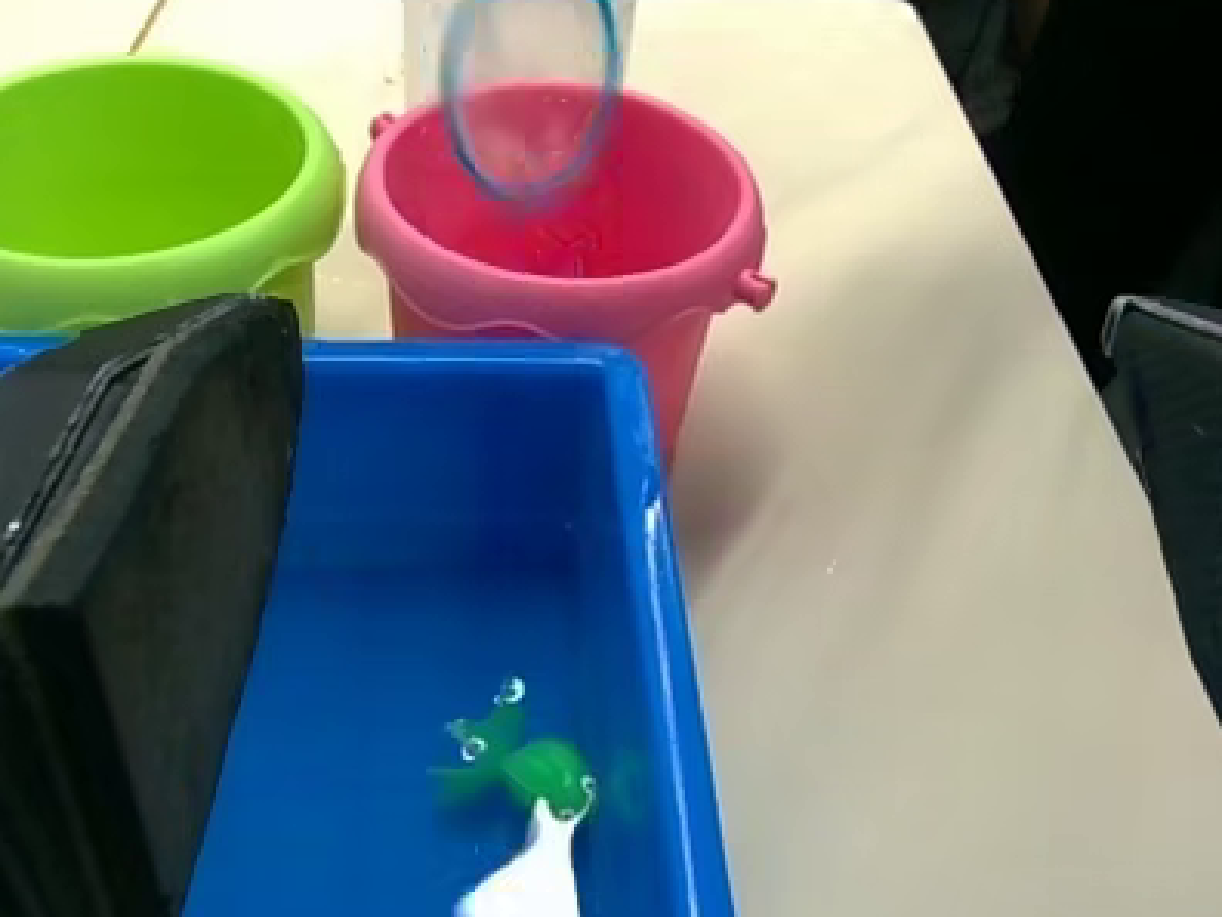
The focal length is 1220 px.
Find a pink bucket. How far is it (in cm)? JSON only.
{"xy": [584, 245], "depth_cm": 38.1}
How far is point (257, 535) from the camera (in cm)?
8.7
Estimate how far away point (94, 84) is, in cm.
35.5
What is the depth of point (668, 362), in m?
0.334
